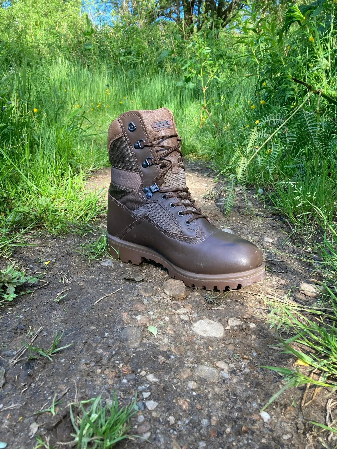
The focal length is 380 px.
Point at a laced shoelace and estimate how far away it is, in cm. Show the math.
Pixel: (166, 168)
Edges: (156, 138), (192, 220)
Size in pixels = √((192 - 156)² + (220 - 138)²) = 90 px
Real size ≈ 14.8 cm
Distance from the camera = focal length · real size / size in pixels = 380 · 14.8 / 90 = 62.5 cm
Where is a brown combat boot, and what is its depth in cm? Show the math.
Pixel: (167, 209)
Edges: (110, 125), (221, 288)
Size in pixels = √((221 - 110)² + (288 - 125)²) = 197 px
Real size ≈ 32.1 cm
Distance from the camera = focal length · real size / size in pixels = 380 · 32.1 / 197 = 61.9 cm
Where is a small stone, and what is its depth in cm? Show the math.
Pixel: (208, 328)
Edges: (192, 325), (223, 331)
Size in pixels = √((223 - 192)² + (331 - 325)²) = 32 px
Real size ≈ 4.4 cm
Distance from the camera = focal length · real size / size in pixels = 380 · 4.4 / 32 = 52.3 cm
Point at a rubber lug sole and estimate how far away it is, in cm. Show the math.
Pixel: (180, 273)
Edges: (109, 248), (260, 280)
Size in pixels = √((260 - 109)² + (280 - 248)²) = 154 px
Real size ≈ 24.1 cm
Distance from the camera = focal length · real size / size in pixels = 380 · 24.1 / 154 = 59.5 cm
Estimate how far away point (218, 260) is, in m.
0.567
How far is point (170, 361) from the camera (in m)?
0.471
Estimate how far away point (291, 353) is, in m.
0.472
